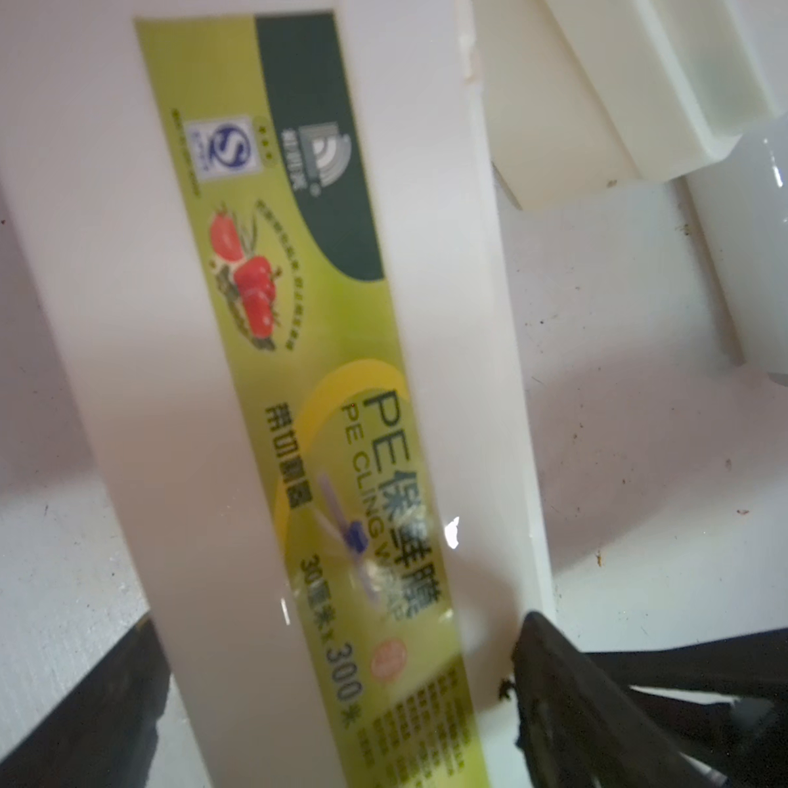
what's the forward distance to the plastic wrap roll @ (777, 203) from the fingertips along the gripper's pointing direction
(A) 10.3 cm (B) 15.5 cm (C) 23.4 cm
(B)
Could you work out how far sideways the hand has to go to line up with the plastic wrap roll @ (777, 203)?
(A) 20.6 cm to the right (B) 20.6 cm to the left
(A)
State the up/down offset of the plastic wrap roll @ (777, 203) from the gripper's pointing line in the gripper's frame.
(A) 6.7 cm down (B) 6.7 cm up
(B)
